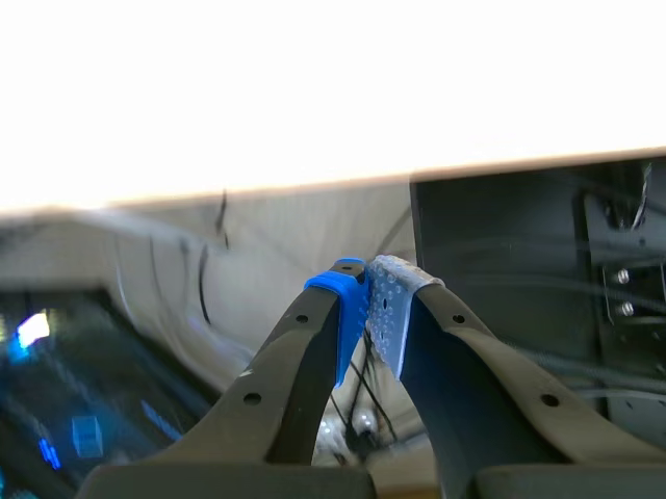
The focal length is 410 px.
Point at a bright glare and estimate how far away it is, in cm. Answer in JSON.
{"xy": [33, 330], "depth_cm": 74.8}
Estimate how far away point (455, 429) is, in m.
0.084
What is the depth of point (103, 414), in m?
0.749
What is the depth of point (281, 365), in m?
0.075
